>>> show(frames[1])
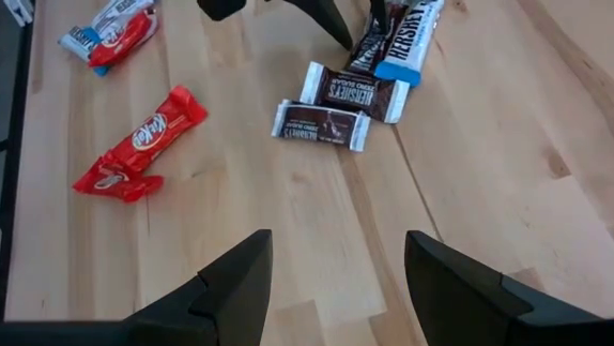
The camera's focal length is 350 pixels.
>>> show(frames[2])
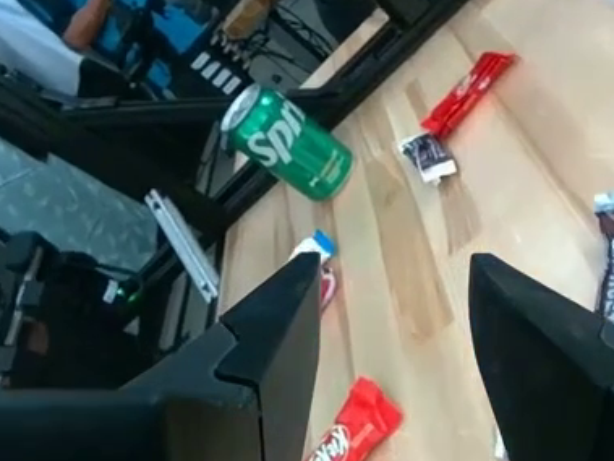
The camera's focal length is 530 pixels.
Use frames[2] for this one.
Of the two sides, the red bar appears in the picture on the right.
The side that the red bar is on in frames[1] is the left.
